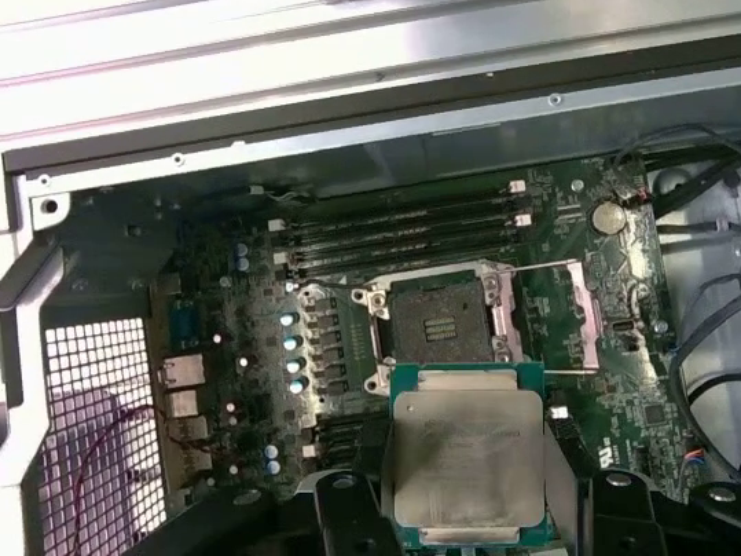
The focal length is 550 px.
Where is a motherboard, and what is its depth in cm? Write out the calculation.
Pixel: (310, 295)
Edge pixels: (165, 368), (672, 325)
Apparent size = sqrt((672 - 165)^2 + (368 - 325)^2) = 509 px
Physical size ≈ 30.1 cm
Distance = focal length * physical size / apparent size = 550 * 30.1 / 509 = 32.5 cm
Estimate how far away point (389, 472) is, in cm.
14.1
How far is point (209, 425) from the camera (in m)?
0.32
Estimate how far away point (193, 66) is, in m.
0.38
